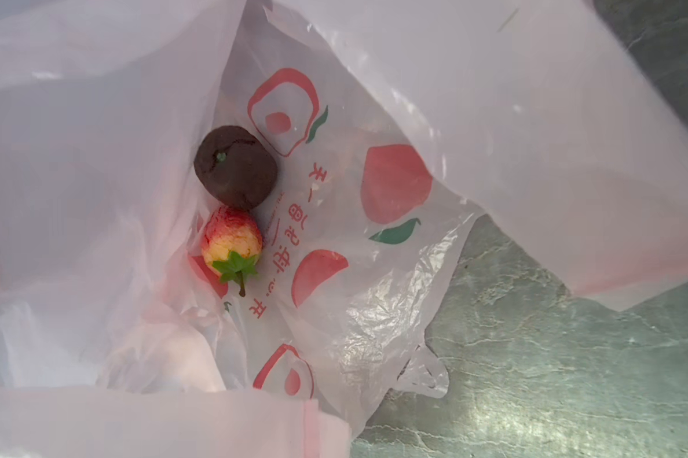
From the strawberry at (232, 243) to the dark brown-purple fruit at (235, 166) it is 6 centimeters.
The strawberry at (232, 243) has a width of 5 centimeters.
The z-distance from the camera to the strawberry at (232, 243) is 31 centimeters.
